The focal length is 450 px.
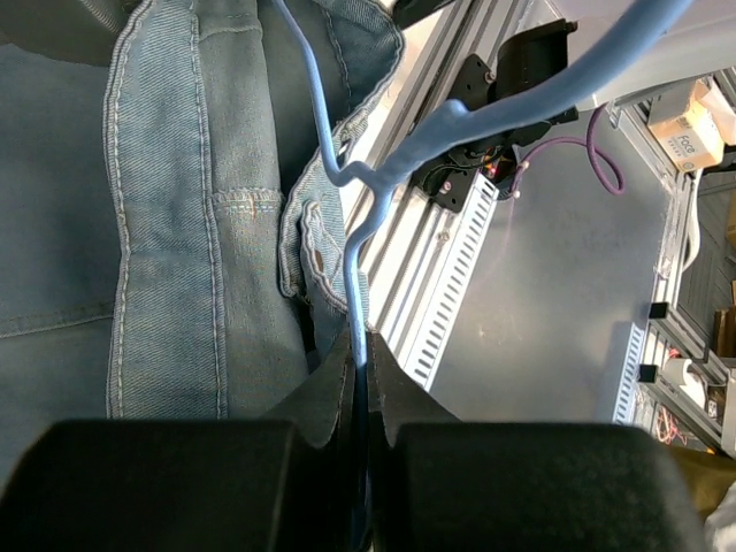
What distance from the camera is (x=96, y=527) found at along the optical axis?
29 mm

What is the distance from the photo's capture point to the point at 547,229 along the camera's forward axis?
1.962ft

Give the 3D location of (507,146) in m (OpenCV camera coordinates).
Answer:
(0.166, -0.160, 0.537)

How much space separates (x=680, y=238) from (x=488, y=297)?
0.529 metres

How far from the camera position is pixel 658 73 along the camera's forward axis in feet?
1.169

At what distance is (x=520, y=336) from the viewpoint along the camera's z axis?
1.792 feet

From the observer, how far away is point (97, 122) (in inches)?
12.44

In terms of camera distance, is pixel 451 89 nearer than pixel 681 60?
No

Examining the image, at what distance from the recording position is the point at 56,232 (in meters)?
0.295

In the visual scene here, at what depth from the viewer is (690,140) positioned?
2.541 feet

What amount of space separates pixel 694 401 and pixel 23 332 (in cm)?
89.6

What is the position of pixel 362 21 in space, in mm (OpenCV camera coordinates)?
(-3, -127, 219)

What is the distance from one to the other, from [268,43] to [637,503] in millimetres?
250

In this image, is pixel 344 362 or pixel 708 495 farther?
pixel 708 495

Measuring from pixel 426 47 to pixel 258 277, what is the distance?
16.95 inches

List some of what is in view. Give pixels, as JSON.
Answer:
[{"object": "blue hanger", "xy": [352, 289]}]

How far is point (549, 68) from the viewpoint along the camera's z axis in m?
0.384

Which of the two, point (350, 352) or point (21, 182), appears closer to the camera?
point (350, 352)
